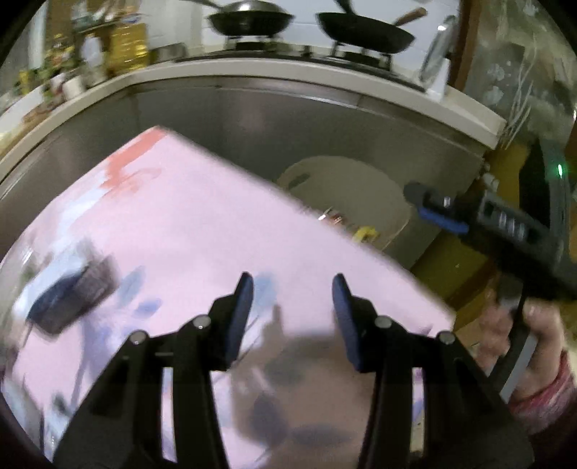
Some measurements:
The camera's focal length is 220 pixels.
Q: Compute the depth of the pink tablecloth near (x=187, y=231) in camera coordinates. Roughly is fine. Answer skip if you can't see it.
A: ~9 inches
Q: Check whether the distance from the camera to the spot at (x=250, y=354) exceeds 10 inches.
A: no
